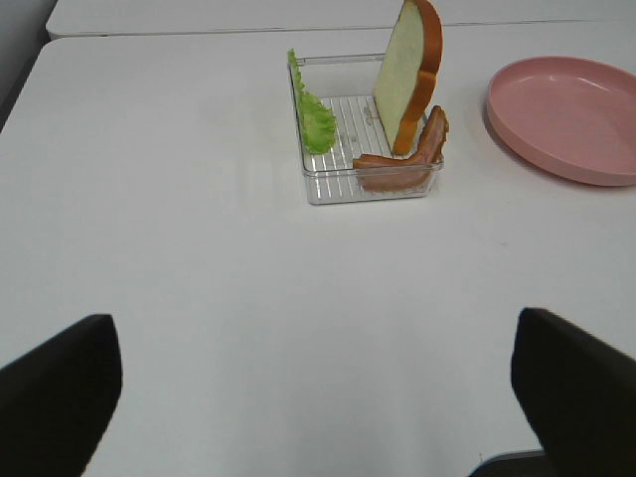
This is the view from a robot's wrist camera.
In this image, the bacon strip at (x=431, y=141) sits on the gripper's right.
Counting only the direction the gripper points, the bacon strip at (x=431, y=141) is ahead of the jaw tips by 36.1 centimeters.
